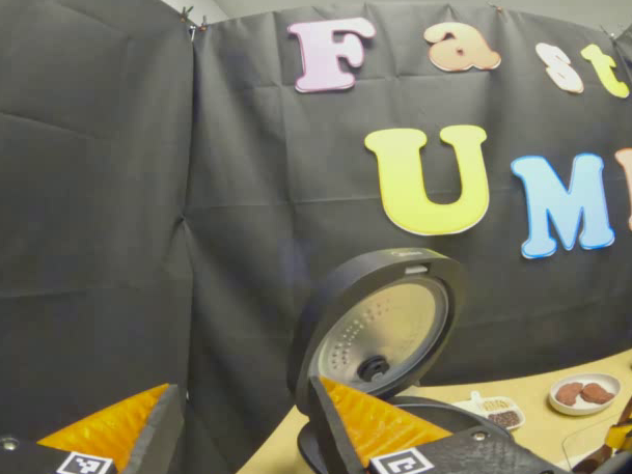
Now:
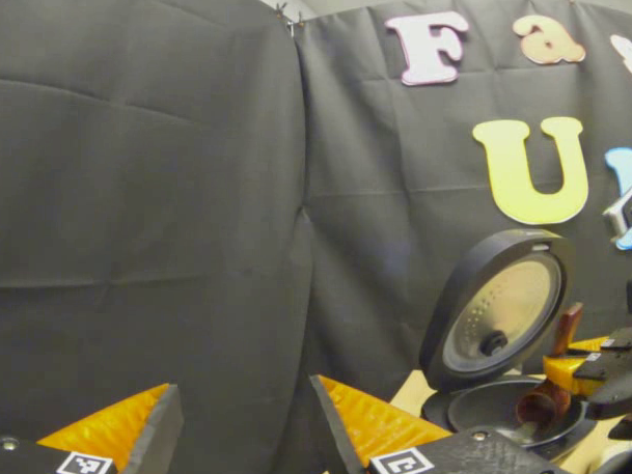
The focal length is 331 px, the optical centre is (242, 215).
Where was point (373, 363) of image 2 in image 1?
[262, 380]
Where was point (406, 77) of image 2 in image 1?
[300, 83]
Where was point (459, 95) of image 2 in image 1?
[354, 103]
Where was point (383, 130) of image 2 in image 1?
[270, 138]
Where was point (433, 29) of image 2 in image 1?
[336, 35]
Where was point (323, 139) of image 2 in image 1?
[207, 148]
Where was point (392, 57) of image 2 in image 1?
[289, 63]
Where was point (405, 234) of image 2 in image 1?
[289, 247]
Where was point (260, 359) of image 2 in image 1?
[145, 376]
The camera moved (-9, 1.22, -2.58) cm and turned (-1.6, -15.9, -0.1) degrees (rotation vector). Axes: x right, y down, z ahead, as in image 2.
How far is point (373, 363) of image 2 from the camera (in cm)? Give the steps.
Match in image 1: (262, 380)
Lens distortion: too large to triangulate
Estimated depth: about 84.5 cm
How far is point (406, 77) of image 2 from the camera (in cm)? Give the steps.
Match in image 1: (300, 83)
Lens distortion: too large to triangulate
Estimated depth: about 90.4 cm
